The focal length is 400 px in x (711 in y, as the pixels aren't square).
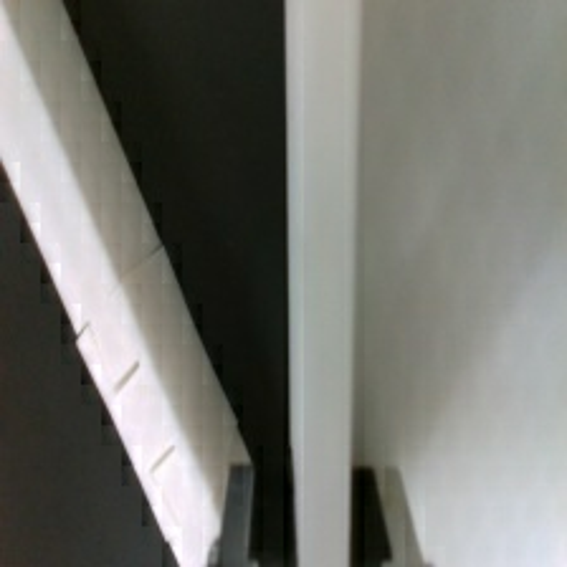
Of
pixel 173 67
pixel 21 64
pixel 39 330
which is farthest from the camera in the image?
pixel 39 330

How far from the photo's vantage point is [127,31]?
148mm

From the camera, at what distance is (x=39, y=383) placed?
0.181m

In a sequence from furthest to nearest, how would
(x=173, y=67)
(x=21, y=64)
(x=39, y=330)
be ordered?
1. (x=39, y=330)
2. (x=173, y=67)
3. (x=21, y=64)

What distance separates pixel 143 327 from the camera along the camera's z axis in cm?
13.7

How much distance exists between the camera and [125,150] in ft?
0.509

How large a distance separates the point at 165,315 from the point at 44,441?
87 mm

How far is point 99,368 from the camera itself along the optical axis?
14.0cm

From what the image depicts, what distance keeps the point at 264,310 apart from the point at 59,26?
3.72 inches

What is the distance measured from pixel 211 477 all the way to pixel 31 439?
0.103 meters

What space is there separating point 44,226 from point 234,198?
6.4cm

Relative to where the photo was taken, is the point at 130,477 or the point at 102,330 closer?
the point at 102,330

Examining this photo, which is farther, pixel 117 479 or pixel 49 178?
pixel 117 479

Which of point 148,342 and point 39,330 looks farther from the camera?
point 39,330

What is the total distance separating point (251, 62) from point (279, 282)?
0.046 metres

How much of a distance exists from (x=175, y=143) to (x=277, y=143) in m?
0.039

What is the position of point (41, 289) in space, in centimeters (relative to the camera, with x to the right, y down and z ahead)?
(-10.6, 0.3, 17.3)

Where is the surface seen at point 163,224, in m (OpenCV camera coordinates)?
(-0.049, -0.012, 0.157)

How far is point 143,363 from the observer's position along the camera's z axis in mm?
137

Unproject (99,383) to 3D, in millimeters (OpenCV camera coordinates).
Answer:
(-66, 21, 141)

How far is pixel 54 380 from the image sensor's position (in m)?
0.179

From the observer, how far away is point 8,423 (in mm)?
188

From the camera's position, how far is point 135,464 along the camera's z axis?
0.470 feet
